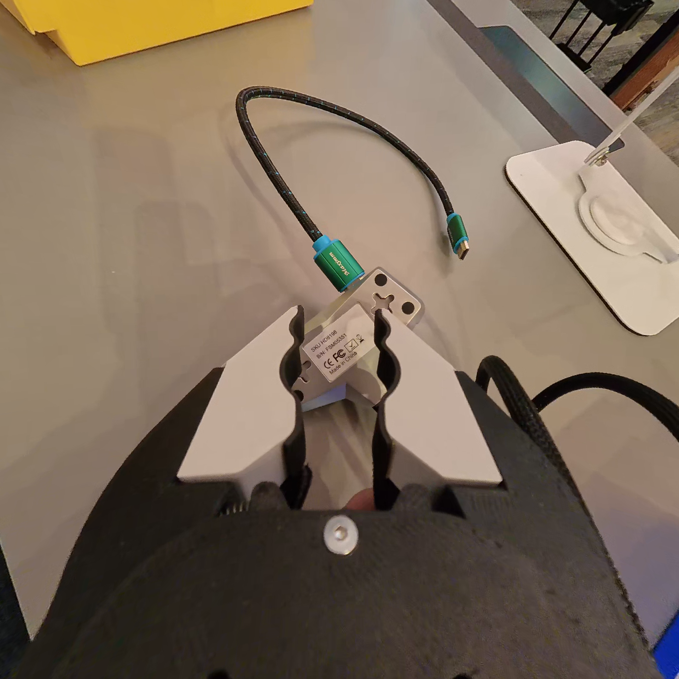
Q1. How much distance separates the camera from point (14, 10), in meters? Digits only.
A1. 0.192

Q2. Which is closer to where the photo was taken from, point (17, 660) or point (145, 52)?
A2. point (17, 660)

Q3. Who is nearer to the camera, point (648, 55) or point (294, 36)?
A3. point (294, 36)

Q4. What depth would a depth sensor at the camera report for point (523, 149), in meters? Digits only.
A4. 0.330

